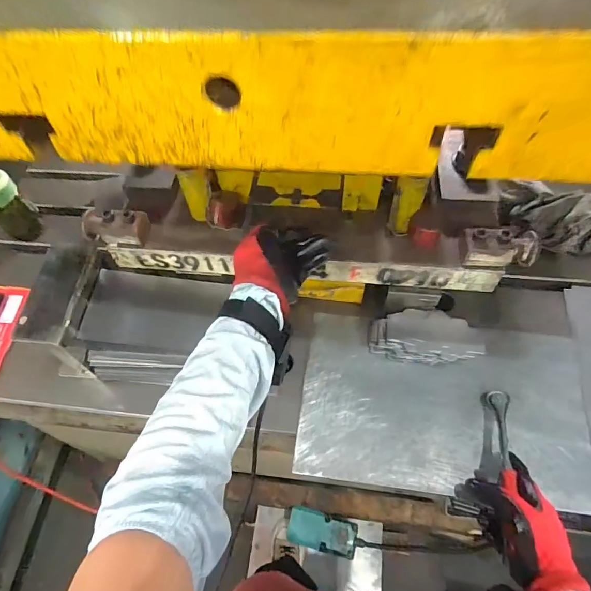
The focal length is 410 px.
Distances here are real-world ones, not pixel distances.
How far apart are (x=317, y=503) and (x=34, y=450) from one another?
100.8 cm

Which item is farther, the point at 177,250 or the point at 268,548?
the point at 268,548

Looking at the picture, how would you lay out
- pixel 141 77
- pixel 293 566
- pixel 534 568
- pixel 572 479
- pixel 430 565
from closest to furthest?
pixel 141 77
pixel 534 568
pixel 572 479
pixel 293 566
pixel 430 565

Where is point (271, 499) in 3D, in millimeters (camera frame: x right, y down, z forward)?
(-74, 624, 1203)

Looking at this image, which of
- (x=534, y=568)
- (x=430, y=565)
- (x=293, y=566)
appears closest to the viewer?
(x=534, y=568)

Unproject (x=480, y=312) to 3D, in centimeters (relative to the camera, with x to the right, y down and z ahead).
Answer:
(28.9, 2.9, 65.2)

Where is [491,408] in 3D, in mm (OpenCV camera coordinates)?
(278, 163, 579)

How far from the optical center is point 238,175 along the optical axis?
618 mm

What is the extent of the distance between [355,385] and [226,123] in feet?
1.48

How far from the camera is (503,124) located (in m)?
0.26

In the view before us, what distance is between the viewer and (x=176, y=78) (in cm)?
25.9

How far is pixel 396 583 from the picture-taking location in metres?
1.24

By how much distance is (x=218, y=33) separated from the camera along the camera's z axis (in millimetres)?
237

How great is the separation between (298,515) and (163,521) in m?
1.01

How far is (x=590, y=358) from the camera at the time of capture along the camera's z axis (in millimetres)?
634

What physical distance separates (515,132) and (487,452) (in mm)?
454

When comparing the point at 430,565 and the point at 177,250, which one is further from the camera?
the point at 430,565

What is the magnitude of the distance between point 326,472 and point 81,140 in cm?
47.7

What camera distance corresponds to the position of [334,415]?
59.5 centimetres

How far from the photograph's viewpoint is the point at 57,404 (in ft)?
2.16

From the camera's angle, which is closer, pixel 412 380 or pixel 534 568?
pixel 534 568

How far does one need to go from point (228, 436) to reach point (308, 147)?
0.23m

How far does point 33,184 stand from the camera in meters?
0.92
